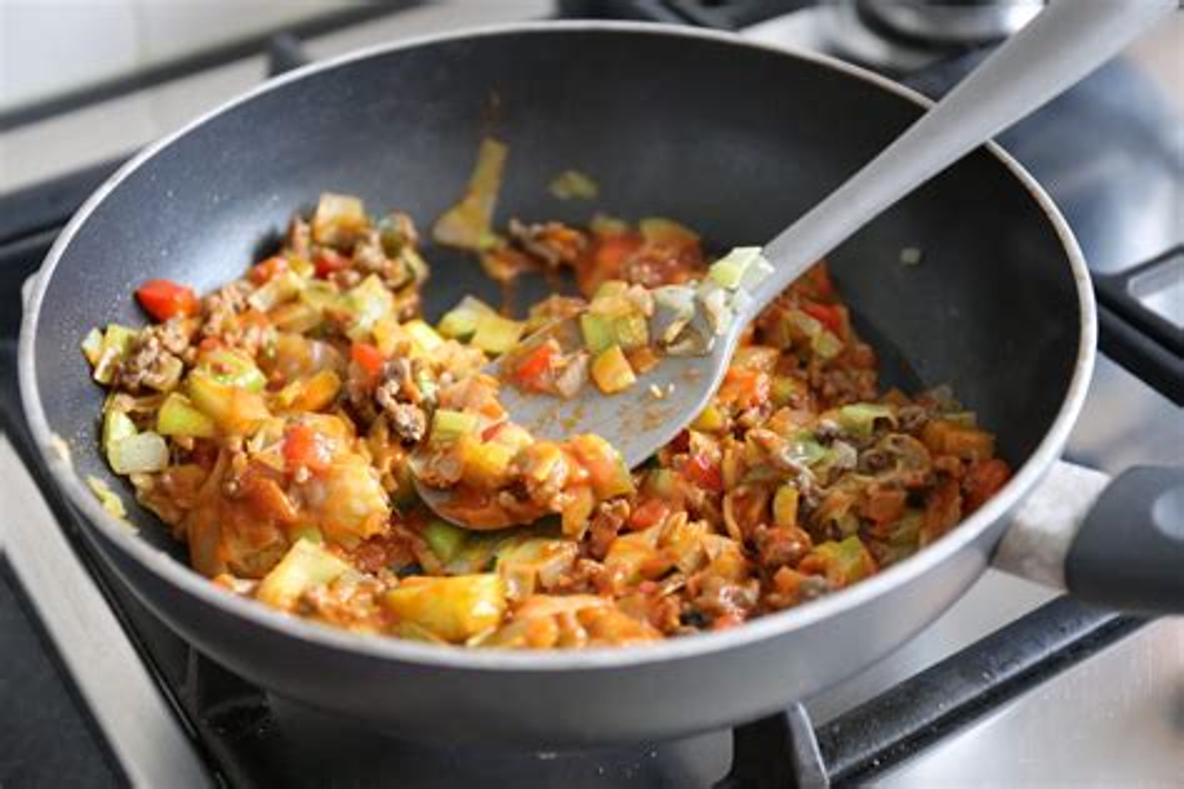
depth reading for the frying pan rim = 496 mm
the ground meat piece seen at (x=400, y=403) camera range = 644 mm
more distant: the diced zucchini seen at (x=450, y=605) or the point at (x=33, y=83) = the point at (x=33, y=83)
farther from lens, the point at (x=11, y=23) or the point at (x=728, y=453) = the point at (x=11, y=23)
